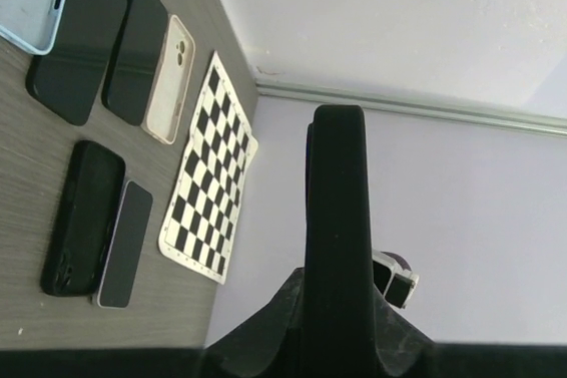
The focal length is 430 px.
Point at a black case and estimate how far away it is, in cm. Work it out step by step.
Pixel: (90, 198)
Endpoints: (66, 295), (103, 146)
Span in the image = sqrt((103 - 66)**2 + (295 - 146)**2) = 154 px
Physical span ~ 15.2 cm
Distance from the camera = focal length * physical span / span in the image = 430 * 15.2 / 154 = 42.4 cm
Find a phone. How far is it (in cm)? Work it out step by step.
Pixel: (113, 293)
Endpoints: (109, 307), (142, 187)
Span in the image = sqrt((142 - 109)**2 + (307 - 187)**2) = 124 px
Physical span ~ 14.5 cm
Distance from the camera = focal length * physical span / span in the image = 430 * 14.5 / 124 = 50.3 cm
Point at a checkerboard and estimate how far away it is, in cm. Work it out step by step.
Pixel: (202, 214)
Endpoints: (189, 268), (233, 90)
Span in the image = sqrt((233 - 189)**2 + (268 - 90)**2) = 183 px
Physical span ~ 33.7 cm
Distance from the camera = focal length * physical span / span in the image = 430 * 33.7 / 183 = 79.2 cm
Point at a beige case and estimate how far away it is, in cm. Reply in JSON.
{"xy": [160, 123], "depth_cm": 55.2}
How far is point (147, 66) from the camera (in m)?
0.497
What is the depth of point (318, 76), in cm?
94.0
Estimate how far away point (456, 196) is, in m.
0.951
